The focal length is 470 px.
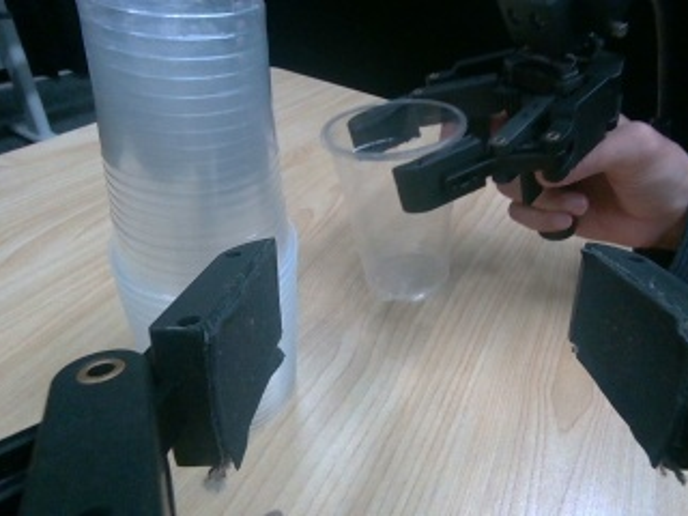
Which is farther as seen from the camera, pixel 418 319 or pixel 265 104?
pixel 418 319

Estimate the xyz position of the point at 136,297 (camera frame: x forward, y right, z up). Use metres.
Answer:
(0.172, -0.073, -0.014)

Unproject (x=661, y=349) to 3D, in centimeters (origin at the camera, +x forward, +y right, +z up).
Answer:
(7.1, 5.2, -1.5)

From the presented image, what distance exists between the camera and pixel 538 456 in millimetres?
223

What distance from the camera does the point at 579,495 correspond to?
0.21 meters

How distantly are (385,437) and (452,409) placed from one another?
0.04m

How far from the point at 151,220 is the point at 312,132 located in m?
0.37

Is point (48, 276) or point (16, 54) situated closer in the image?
point (48, 276)

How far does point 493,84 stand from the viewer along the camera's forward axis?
9.82 inches

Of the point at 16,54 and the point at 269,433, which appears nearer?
the point at 269,433

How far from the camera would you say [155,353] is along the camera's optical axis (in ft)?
0.24

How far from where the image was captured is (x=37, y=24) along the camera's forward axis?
6.284 ft

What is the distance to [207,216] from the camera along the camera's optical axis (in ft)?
0.51

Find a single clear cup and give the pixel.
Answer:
(396, 203)

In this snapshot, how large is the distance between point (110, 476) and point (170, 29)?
0.11m

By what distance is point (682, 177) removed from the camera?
0.24 metres

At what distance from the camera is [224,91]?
0.457 feet

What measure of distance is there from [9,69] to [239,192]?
173.4cm
